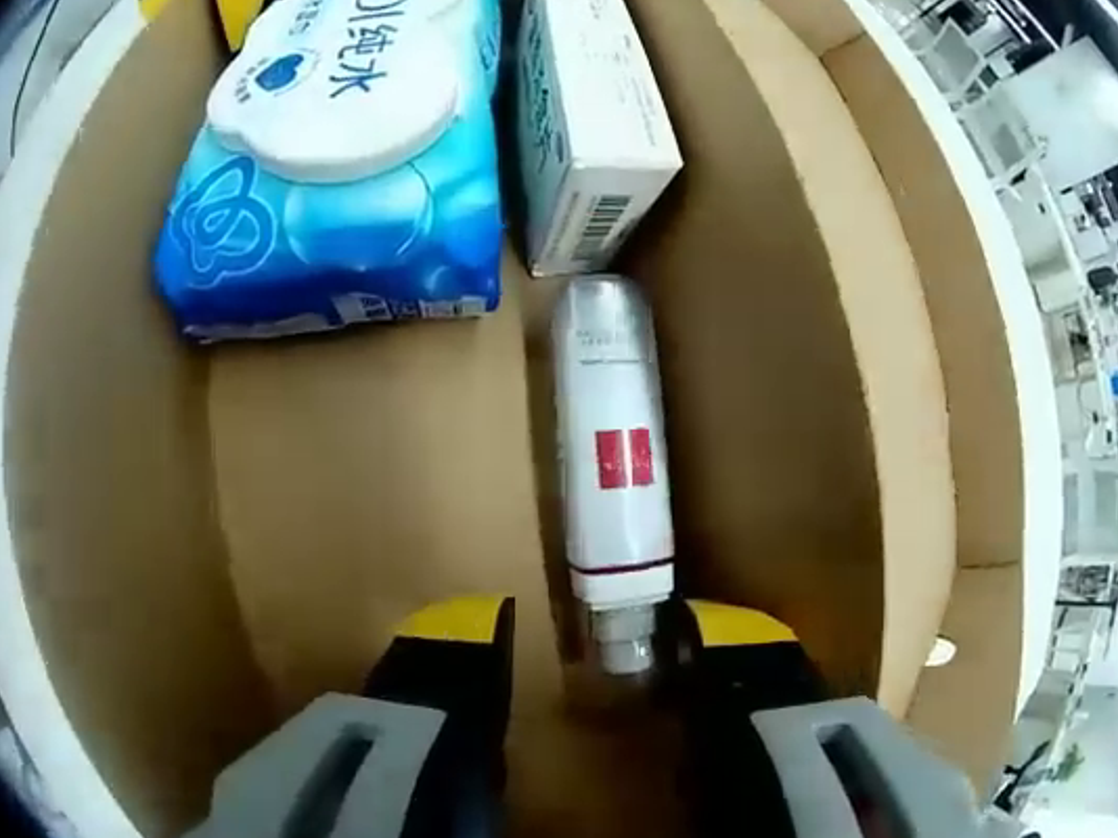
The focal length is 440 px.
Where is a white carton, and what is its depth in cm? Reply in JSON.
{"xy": [597, 143], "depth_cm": 8.7}
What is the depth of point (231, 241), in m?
0.073
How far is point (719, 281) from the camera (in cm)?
9.6
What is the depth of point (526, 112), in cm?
11.7
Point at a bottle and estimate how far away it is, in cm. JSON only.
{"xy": [606, 380], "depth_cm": 11.6}
